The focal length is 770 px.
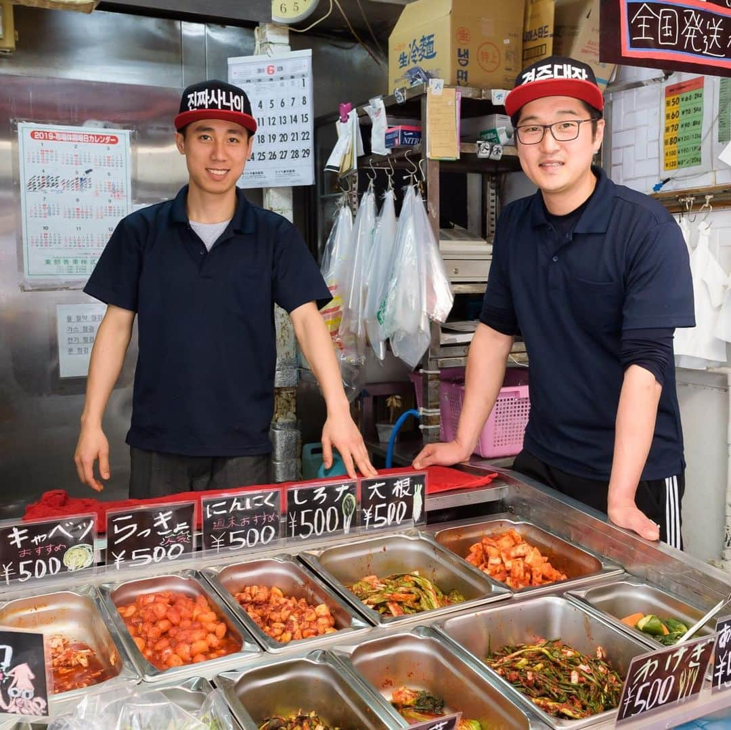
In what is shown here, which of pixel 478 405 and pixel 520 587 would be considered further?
pixel 478 405

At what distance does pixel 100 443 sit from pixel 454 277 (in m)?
2.09

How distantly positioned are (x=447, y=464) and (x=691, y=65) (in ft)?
4.70

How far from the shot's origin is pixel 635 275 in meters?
2.00

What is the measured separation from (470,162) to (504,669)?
11.1ft

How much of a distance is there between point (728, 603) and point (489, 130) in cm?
282

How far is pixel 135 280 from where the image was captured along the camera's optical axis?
2.60 metres

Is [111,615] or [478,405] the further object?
[478,405]

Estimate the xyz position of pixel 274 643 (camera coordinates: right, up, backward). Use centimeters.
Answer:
(-17, -52, -144)

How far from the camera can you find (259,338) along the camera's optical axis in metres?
2.65

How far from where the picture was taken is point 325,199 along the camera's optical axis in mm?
4406

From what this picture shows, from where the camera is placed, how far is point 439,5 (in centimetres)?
365

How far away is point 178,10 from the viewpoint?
3729mm

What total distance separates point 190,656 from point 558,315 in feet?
4.36

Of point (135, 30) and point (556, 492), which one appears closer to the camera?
point (556, 492)

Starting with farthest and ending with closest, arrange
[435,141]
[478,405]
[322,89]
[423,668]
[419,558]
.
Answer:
1. [322,89]
2. [435,141]
3. [478,405]
4. [419,558]
5. [423,668]

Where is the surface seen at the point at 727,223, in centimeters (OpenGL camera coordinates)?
(166, 65, -355)

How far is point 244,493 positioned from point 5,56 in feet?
9.93

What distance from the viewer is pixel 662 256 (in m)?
1.99

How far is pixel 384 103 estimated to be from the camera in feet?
12.2

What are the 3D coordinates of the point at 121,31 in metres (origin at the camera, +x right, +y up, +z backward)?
(-1.24, 1.70, -3.94)

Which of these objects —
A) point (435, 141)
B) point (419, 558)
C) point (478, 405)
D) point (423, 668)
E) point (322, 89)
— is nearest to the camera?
point (423, 668)

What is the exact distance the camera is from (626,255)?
2029mm
